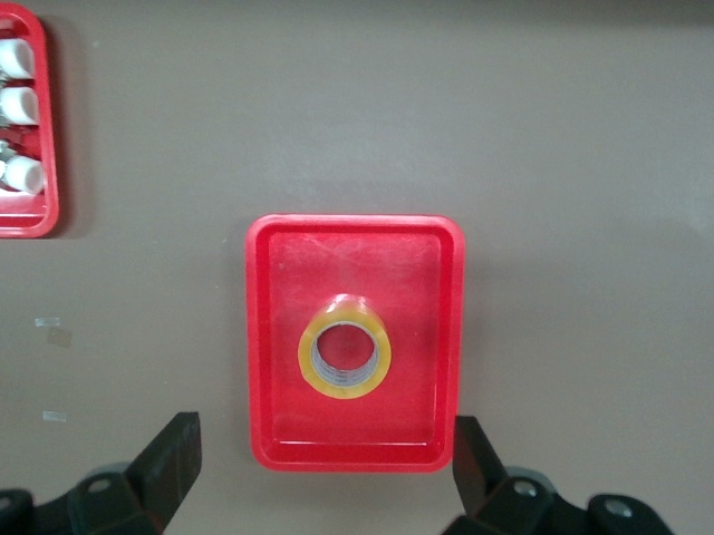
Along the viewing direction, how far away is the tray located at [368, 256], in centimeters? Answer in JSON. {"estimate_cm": 55}
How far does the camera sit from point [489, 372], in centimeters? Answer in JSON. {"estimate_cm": 57}
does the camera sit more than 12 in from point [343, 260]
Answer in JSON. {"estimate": true}
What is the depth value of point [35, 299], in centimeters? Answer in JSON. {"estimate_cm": 56}
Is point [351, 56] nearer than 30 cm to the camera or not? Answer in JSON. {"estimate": false}
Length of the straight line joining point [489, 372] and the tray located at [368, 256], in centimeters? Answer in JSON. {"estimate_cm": 22}
